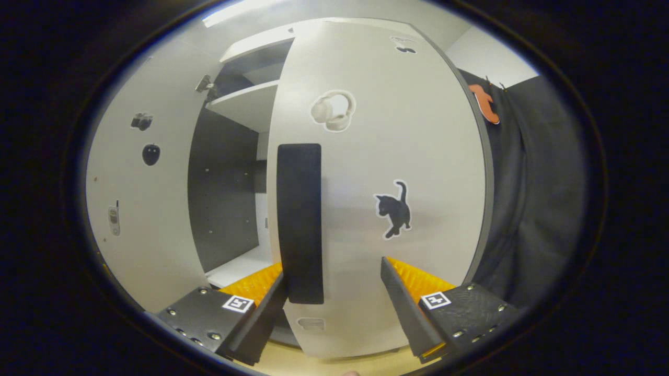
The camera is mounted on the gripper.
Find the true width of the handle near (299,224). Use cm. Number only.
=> 3.2
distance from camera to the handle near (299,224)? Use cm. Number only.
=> 11.6
